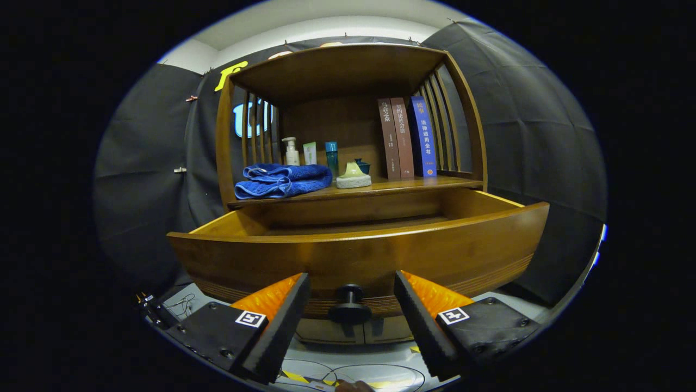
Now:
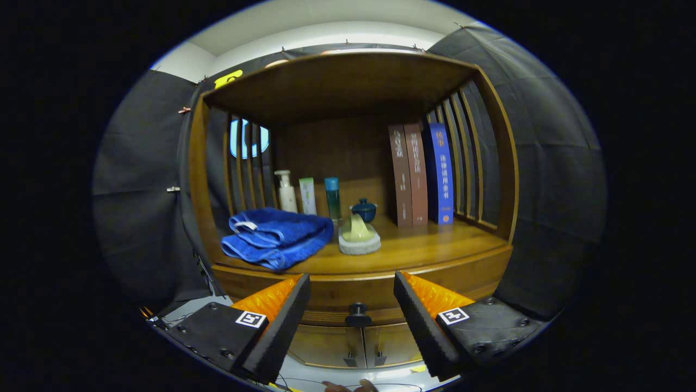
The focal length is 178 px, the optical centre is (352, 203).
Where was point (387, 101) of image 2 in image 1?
[378, 81]
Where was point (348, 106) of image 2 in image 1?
[345, 86]
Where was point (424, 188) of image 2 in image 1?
[409, 146]
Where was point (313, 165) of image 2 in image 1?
[315, 135]
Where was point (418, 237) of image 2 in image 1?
[406, 181]
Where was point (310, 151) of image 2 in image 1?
[312, 124]
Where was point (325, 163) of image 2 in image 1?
[326, 132]
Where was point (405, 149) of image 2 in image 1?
[391, 116]
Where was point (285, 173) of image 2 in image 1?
[291, 139]
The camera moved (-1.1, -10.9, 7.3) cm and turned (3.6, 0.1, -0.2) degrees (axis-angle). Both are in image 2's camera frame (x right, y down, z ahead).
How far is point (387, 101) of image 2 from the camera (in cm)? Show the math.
Match in image 1: (378, 81)
Lens distortion: too large to triangulate
Depth by eye: about 40.5 cm
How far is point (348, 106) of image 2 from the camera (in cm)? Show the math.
Match in image 1: (345, 86)
Lens distortion: too large to triangulate
Depth by eye: about 43.0 cm
